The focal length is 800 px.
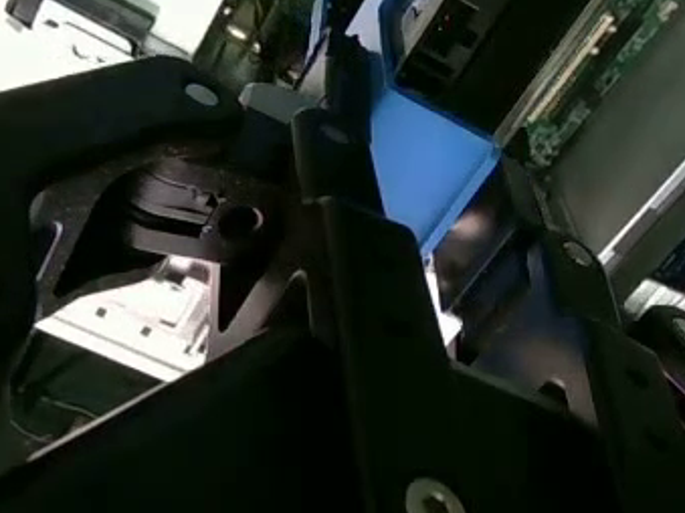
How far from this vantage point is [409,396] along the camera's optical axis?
0.078m

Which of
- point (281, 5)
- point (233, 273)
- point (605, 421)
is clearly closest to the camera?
point (605, 421)

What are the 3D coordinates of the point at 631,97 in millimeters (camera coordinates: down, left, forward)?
(-100, -182, 490)

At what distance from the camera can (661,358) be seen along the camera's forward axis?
0.118m

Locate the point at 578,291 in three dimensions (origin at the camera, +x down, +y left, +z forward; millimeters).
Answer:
(5, -35, 117)

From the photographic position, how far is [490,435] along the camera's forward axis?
0.276 feet

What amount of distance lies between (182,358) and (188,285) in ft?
0.316

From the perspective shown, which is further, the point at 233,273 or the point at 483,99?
the point at 483,99

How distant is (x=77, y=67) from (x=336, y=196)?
31.2 cm

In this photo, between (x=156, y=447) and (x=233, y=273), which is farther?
(x=233, y=273)

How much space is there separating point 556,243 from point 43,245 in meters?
0.076

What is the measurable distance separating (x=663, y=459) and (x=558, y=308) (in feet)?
0.091

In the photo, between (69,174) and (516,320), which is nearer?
(69,174)

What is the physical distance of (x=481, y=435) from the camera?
0.083 meters

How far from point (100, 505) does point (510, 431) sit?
42 millimetres

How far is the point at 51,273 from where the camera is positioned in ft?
0.311

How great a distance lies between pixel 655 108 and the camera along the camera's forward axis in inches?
17.69

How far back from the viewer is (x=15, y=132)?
0.086 meters

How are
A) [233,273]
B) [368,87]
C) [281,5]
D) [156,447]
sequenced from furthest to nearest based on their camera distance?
1. [281,5]
2. [368,87]
3. [233,273]
4. [156,447]

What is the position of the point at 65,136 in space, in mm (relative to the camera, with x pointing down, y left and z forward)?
(-14, 31, 89)

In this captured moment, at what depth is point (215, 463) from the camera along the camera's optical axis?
0.071 m

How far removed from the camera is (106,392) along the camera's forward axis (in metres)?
1.818

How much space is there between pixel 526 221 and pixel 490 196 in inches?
0.46
